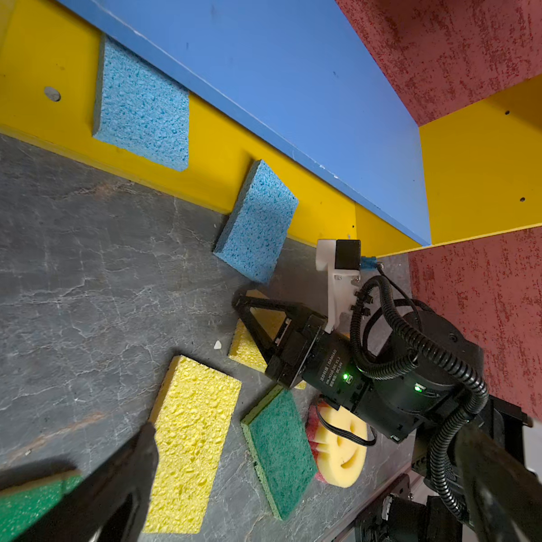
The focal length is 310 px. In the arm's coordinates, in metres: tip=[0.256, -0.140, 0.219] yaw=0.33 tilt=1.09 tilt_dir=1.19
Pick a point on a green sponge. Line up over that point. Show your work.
Green sponge: pixel (272, 426)
Where the gripper would land: (74, 399)
Gap right in the picture ≈ 0.185 m
Gap up in the picture ≈ -0.042 m
Picture right, in the arm's axes = (cos(yaw), sin(yaw)) = (cos(0.33), sin(0.33)) = (0.946, 0.324)
Picture up, in the arm's axes = (-sin(yaw), cos(yaw)) = (-0.324, 0.946)
Move = gap right · picture right + gap up · picture up = 0.185 · (0.946, 0.324) + (-0.042) · (-0.324, 0.946) = (0.189, 0.020) m
New position = tip + move = (0.256, -0.140) + (0.189, 0.020) = (0.445, -0.120) m
Length of the move = √(0.189² + 0.020²) = 0.190 m
Lined up before moving (within 0.02 m)? 0.190 ≥ 0.02, so no
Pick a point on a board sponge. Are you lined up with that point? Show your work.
Board sponge: pixel (194, 407)
Where the gripper would land: (74, 399)
Gap right in the picture ≈ 0.088 m
Gap up in the picture ≈ -0.014 m
Picture right, in the arm's axes = (cos(yaw), sin(yaw)) = (cos(0.33), sin(0.33)) = (0.946, 0.324)
Picture up, in the arm's axes = (-sin(yaw), cos(yaw)) = (-0.324, 0.946)
Move = gap right · picture right + gap up · picture up = 0.088 · (0.946, 0.324) + (-0.014) · (-0.324, 0.946) = (0.088, 0.015) m
New position = tip + move = (0.256, -0.140) + (0.088, 0.015) = (0.344, -0.125) m
Length of the move = √(0.088² + 0.015²) = 0.089 m
Lined up (within 0.02 m)? 0.089 ≥ 0.02, so no
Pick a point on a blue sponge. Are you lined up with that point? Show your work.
Blue sponge: pixel (143, 104)
Where the gripper would land: (74, 399)
Gap right in the picture ≈ 0.005 m
Gap up in the picture ≈ 0.224 m
Picture right, in the arm's axes = (cos(yaw), sin(yaw)) = (cos(0.33), sin(0.33)) = (0.946, 0.324)
Picture up, in the arm's axes = (-sin(yaw), cos(yaw)) = (-0.324, 0.946)
Move = gap right · picture right + gap up · picture up = 0.005 · (0.946, 0.324) + 0.224 · (-0.324, 0.946) = (-0.068, 0.214) m
New position = tip + move = (0.256, -0.140) + (-0.068, 0.214) = (0.188, 0.074) m
Length of the move = √((-0.068)² + 0.214²) = 0.225 m
Lined up (within 0.02 m)? 0.225 ≥ 0.02, so no
